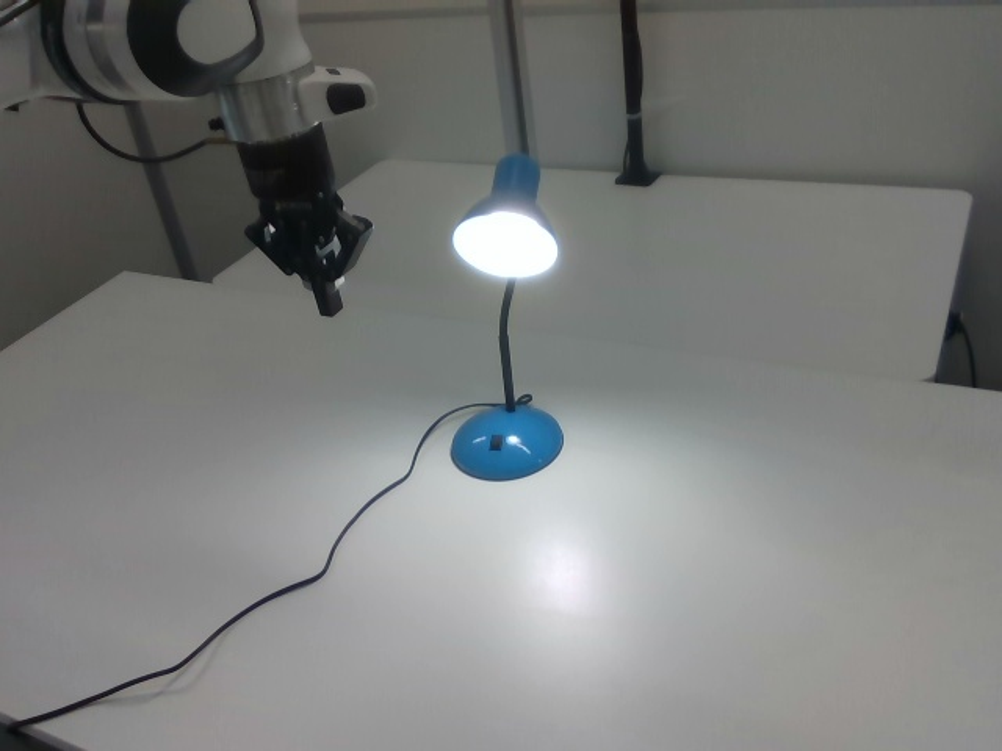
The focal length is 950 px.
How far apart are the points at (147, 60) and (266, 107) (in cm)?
11.8
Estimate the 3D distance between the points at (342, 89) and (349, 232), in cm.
11.9
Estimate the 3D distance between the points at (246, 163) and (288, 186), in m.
0.04
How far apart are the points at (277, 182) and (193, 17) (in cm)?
16.4
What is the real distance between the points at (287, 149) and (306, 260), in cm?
11.6
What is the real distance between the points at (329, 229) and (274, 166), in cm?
7.5
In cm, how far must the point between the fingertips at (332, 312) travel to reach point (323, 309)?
1.4
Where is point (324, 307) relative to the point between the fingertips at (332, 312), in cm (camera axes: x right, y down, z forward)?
-0.5, -0.3, -1.5
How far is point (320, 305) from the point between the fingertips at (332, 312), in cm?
1.7
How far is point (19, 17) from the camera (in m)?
0.70
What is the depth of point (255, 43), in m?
0.72
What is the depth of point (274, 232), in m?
0.88
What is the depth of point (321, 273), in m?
0.87
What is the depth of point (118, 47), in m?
0.66
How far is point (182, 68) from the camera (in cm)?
67.3
